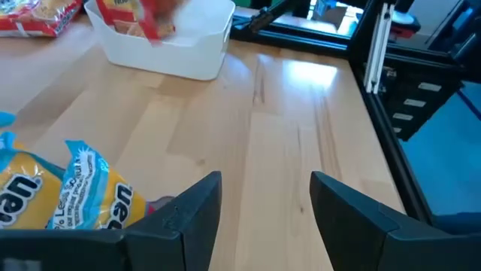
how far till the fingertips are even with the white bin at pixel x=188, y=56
About 27.4 cm

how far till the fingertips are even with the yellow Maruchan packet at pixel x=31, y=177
About 2.6 cm

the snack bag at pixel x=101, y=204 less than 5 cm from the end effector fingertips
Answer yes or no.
No

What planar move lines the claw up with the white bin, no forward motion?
9.0 cm left, 4.6 cm up

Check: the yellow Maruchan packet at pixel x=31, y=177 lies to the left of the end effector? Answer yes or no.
Yes

